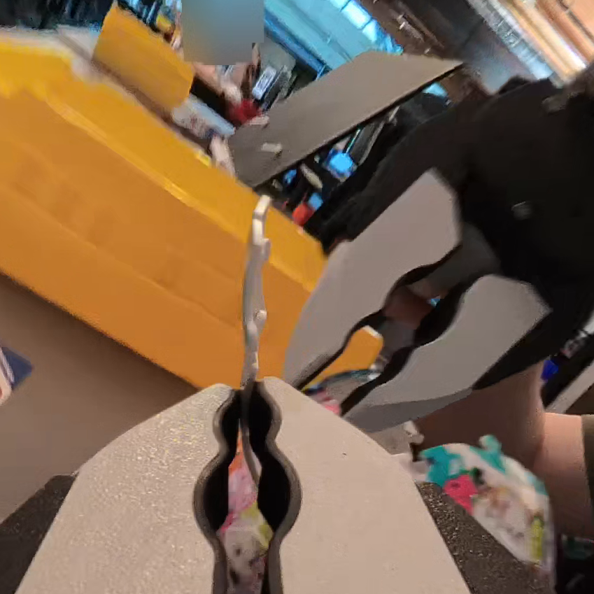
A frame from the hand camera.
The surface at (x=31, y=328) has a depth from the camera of 31 centimetres.
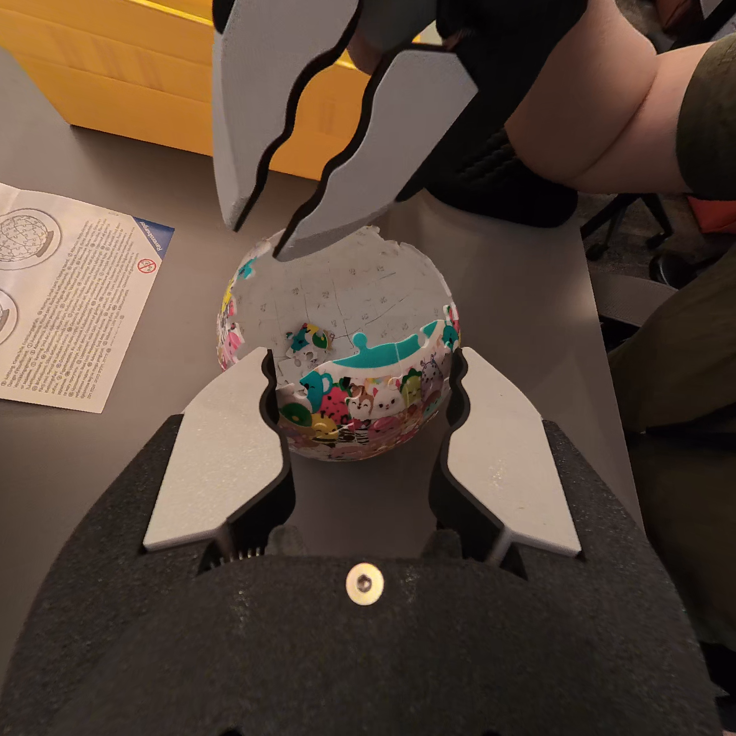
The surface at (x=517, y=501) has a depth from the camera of 7 centimetres.
